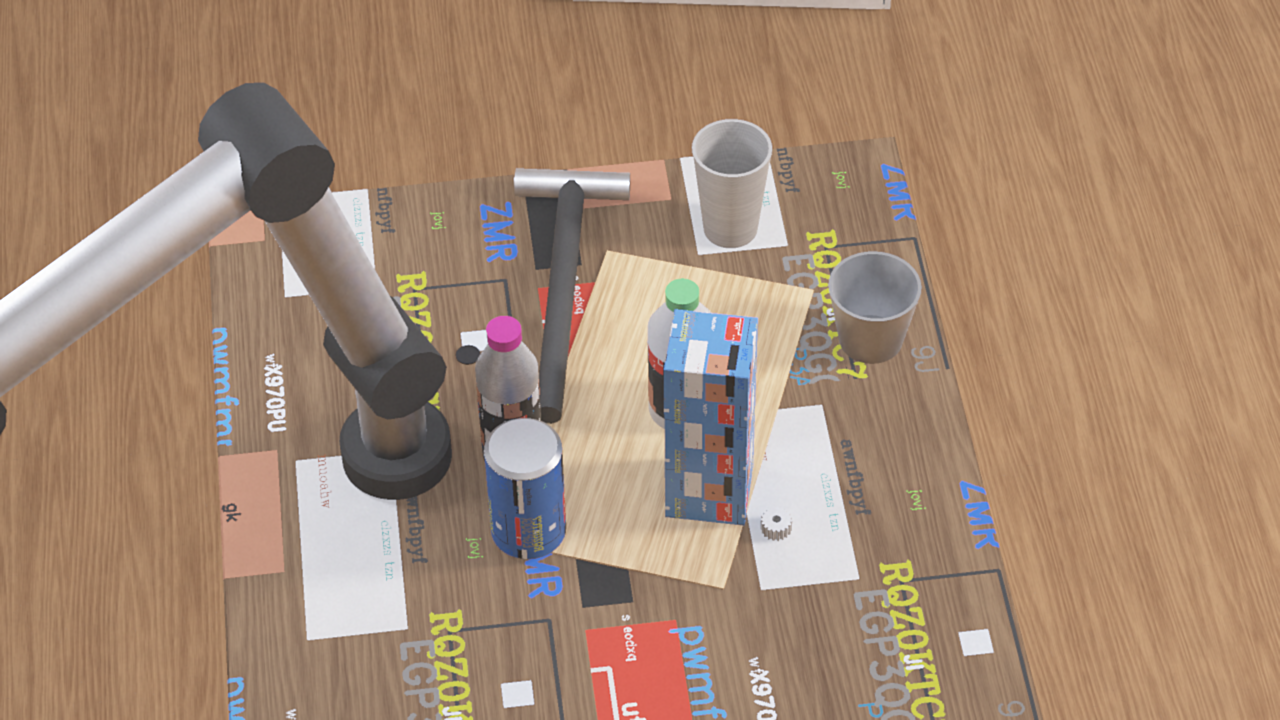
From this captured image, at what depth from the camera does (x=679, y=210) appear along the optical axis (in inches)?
110.11

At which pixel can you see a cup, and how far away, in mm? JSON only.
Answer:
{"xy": [873, 304], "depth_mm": 2695}

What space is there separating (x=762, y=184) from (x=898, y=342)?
19.8cm

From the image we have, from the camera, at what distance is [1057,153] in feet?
13.036

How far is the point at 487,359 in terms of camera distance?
2495 mm

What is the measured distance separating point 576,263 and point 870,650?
497mm

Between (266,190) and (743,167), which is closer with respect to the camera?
(266,190)

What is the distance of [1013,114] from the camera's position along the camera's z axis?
4022mm

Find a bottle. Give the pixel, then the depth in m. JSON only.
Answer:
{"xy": [506, 378], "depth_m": 2.494}

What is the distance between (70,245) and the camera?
12.747 feet

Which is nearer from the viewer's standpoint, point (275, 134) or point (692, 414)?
point (275, 134)

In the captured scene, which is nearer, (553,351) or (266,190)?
(266,190)

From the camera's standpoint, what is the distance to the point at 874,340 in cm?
263.5

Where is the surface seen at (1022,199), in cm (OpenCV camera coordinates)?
(51.6, -21.6, 391.9)

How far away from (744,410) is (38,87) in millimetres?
1941

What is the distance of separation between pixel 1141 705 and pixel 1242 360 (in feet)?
1.824

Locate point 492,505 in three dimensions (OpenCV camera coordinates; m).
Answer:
(-0.126, 0.125, 2.493)

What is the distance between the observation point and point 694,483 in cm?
251.4

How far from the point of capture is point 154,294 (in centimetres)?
382.8
